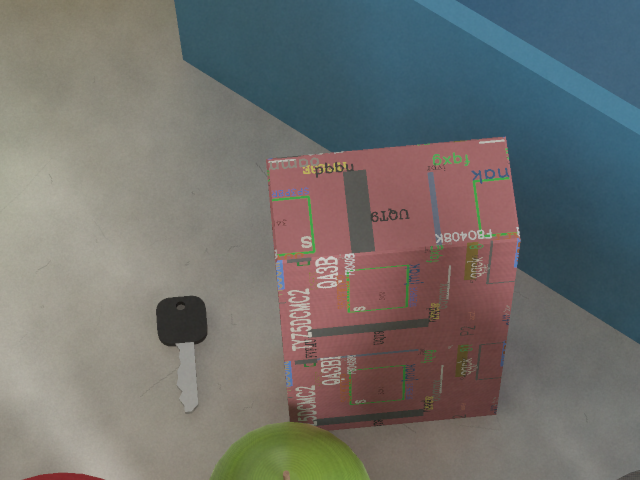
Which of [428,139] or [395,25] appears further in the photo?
[428,139]

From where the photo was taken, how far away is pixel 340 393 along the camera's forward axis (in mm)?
942

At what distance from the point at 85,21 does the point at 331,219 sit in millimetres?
276

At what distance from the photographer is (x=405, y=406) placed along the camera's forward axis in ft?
3.156

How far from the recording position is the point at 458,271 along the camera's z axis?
0.842 m

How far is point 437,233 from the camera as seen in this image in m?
0.824

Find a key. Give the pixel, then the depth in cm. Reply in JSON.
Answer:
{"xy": [184, 338], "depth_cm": 99.5}

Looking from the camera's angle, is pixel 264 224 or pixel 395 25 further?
pixel 264 224

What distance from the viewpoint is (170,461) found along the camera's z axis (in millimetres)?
976

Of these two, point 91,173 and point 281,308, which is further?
point 91,173

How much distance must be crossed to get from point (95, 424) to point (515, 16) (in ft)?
0.863

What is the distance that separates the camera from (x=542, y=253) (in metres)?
0.981

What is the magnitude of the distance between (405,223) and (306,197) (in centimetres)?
3.6

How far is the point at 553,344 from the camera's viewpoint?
994 mm

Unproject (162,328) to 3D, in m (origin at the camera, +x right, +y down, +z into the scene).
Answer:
(-0.066, 0.037, 0.997)

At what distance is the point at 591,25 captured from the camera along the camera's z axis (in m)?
1.054

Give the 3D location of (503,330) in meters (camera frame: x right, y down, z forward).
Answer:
(0.070, 0.034, 0.897)

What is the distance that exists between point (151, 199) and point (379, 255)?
0.738ft
